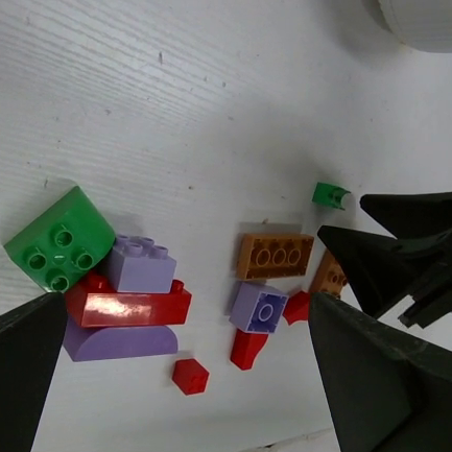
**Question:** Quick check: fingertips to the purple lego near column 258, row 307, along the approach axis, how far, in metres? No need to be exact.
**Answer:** Looks like 0.07 m.

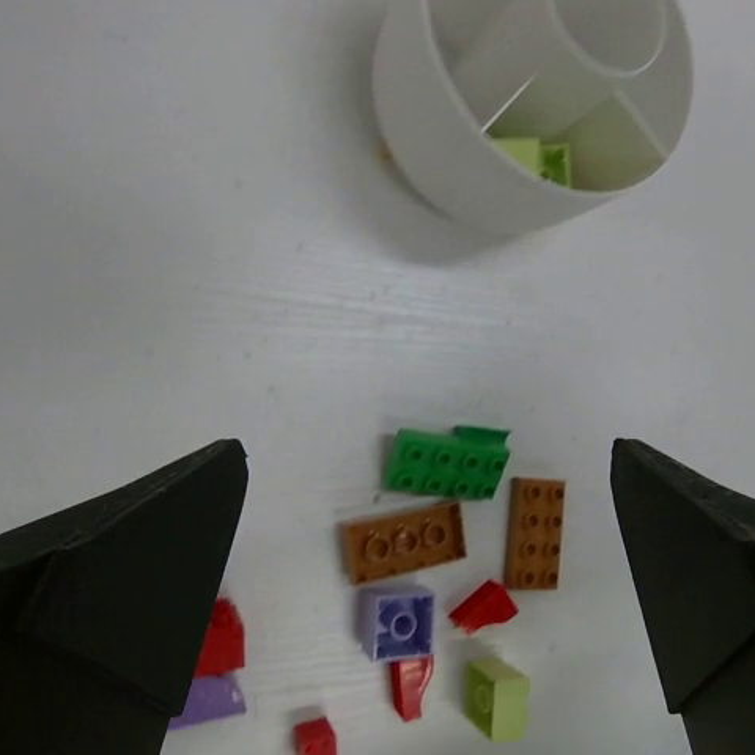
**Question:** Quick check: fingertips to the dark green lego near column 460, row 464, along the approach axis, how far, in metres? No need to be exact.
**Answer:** Looks like 0.09 m.

